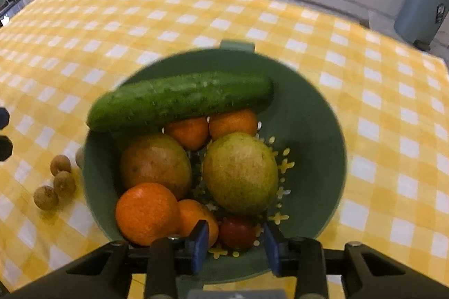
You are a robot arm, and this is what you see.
In the photo, the cucumber appears, relative to the green plastic bowl located at (302, 123), more to the left.
Left/right direction to push the cucumber to the red tomato located at (237, 232): right.
